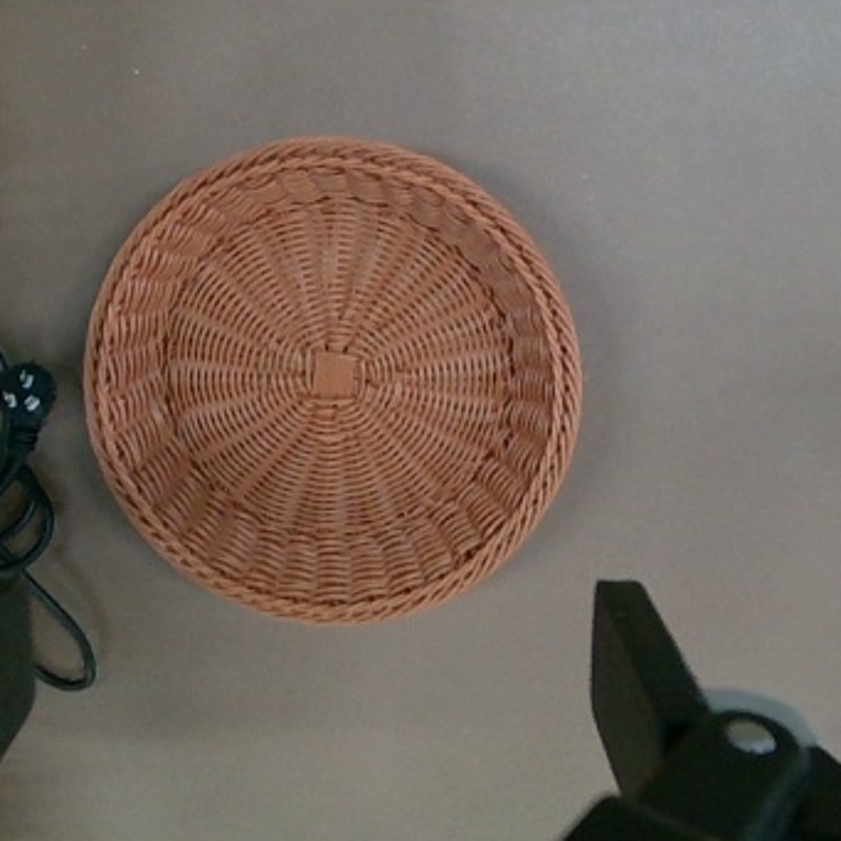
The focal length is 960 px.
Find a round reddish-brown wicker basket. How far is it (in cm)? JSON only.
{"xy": [331, 371], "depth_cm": 59.6}
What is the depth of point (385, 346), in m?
0.593
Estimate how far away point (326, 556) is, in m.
0.606
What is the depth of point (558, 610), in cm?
63.3
